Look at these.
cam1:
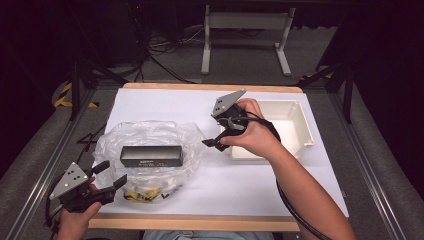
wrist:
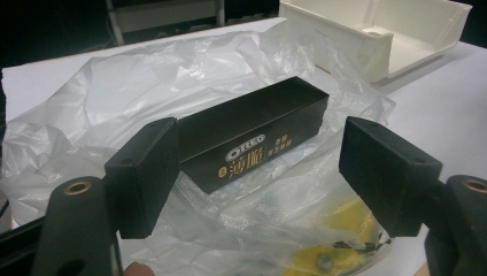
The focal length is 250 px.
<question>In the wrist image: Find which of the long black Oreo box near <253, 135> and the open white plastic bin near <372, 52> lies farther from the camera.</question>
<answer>The open white plastic bin is further away.</answer>
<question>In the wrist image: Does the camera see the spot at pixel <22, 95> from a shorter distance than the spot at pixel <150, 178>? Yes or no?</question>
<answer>No</answer>
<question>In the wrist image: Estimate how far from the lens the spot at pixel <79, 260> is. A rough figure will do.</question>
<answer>I'd say 49 mm.</answer>
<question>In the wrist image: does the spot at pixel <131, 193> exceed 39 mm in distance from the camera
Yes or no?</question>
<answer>Yes</answer>
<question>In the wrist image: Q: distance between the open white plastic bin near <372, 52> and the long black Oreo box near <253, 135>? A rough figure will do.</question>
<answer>~232 mm</answer>
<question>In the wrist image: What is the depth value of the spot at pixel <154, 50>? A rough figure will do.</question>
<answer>Looks like 244 mm.</answer>
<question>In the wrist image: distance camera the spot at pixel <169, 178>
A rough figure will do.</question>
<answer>98 mm from the camera.</answer>
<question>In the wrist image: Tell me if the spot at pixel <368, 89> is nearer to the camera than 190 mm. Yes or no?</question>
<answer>No</answer>
